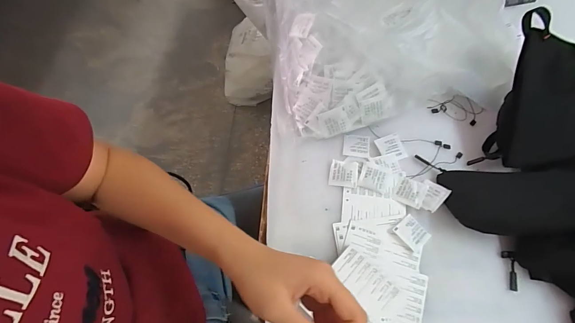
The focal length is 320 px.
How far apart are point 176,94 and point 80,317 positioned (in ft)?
4.616

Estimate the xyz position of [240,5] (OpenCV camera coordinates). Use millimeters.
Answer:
(-157, -523, 1084)

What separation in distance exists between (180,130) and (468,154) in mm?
1172

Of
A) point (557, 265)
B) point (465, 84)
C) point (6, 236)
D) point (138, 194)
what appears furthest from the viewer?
point (465, 84)

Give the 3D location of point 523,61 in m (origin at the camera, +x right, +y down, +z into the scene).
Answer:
(0.337, -0.143, 0.461)

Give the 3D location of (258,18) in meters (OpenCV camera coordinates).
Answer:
(-0.091, -0.456, 1.033)

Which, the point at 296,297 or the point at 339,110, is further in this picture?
the point at 339,110

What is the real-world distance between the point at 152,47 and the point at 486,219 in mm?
1745

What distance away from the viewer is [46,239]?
0.233 metres

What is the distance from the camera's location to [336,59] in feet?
1.589

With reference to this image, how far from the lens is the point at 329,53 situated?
1.591ft

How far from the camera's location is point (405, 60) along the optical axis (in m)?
0.451

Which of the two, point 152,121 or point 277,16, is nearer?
point 277,16

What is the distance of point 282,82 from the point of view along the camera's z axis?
1.801ft

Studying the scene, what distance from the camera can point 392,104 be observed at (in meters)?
0.495

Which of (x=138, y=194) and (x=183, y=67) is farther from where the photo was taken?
(x=183, y=67)

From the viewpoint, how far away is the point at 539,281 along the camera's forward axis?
420 mm

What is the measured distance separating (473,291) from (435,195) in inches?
5.10

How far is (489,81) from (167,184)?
485 mm

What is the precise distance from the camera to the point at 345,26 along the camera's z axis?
0.497m

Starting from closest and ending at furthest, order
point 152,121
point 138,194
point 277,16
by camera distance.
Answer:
point 138,194, point 277,16, point 152,121

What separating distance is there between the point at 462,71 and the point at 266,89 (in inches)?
36.77

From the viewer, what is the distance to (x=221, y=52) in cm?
160.3
